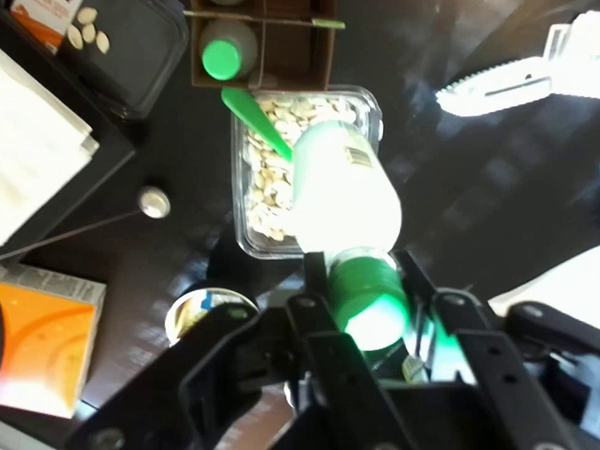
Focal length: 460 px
**Question:** How far from the camera would you say the point at <455, 305> is? Answer in cm.
**Answer:** About 12.7 cm.

**Question:** Does the dark caddy located at <295, 77> lie beyond 90 cm of the camera?
**Answer:** Nope.

**Question:** When you look at this photo, can you tell me which of the two, the point at <343, 154> or the point at <117, 114>, is positioned farther away from the camera that took it?
**Answer:** The point at <117, 114>.

**Question:** Need depth of the point at <207, 202> from the camera. Answer in cm.
**Answer:** About 53.6 cm.

